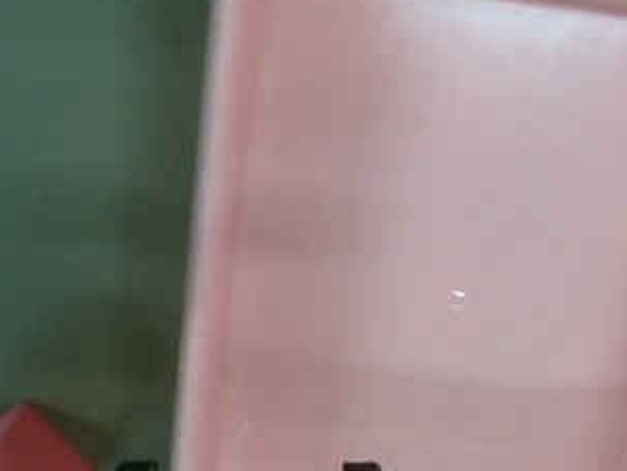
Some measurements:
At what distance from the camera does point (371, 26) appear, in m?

Roughly 0.358 m.

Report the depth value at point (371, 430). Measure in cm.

Roughly 43.4 cm.

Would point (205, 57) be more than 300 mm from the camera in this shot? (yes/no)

Yes.

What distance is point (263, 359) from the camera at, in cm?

Roughly 42.1 cm.

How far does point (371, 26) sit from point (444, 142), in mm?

Roughly 64 mm.

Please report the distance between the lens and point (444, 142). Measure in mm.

Roughly 376 mm.

